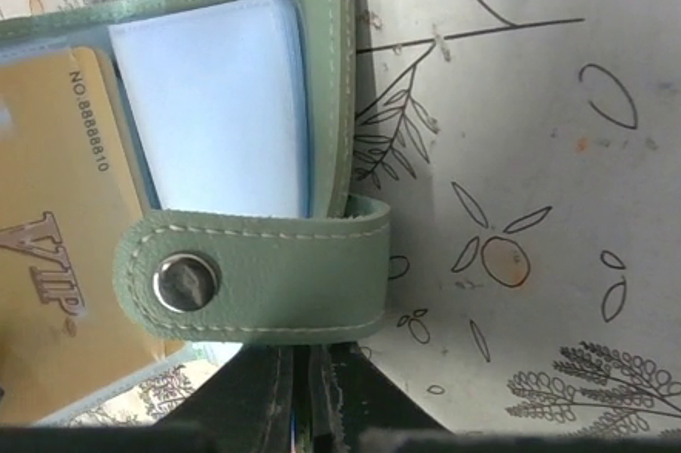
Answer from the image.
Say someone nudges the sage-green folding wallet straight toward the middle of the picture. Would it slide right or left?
Right.

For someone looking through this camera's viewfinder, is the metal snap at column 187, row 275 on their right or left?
Left.

